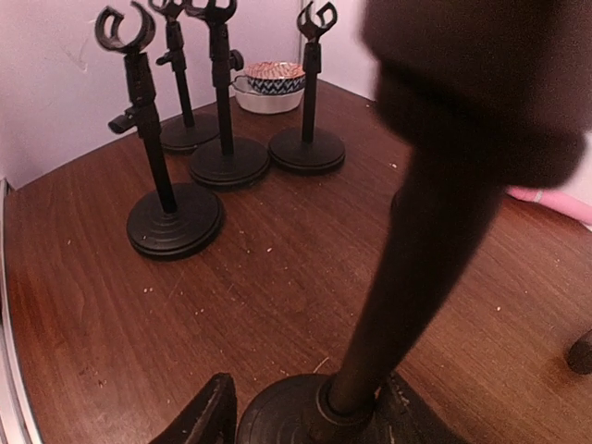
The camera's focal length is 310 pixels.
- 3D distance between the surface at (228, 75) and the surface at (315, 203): 0.185 metres.
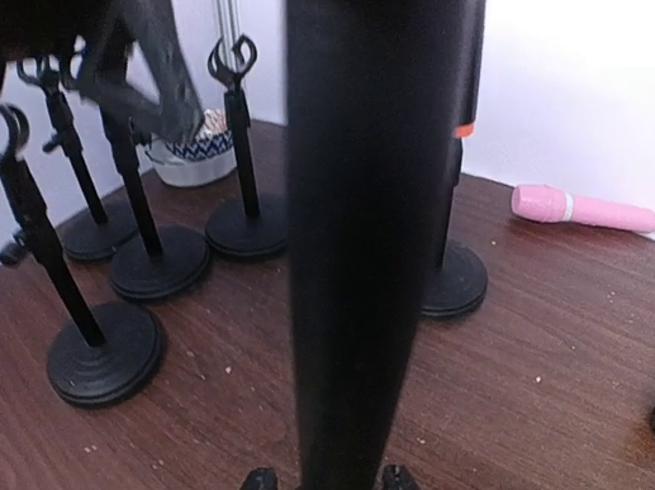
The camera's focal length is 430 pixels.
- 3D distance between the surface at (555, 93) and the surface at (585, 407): 0.380 metres.
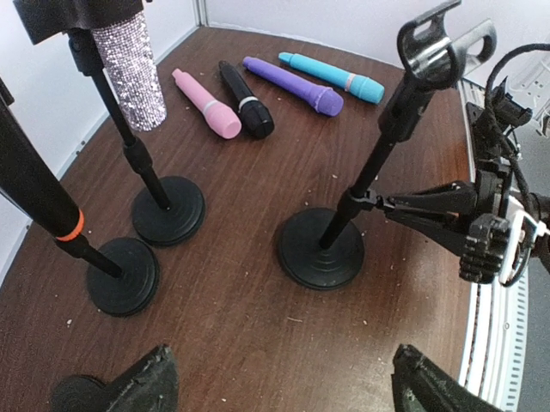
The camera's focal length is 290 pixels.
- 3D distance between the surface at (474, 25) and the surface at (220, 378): 0.852 metres.
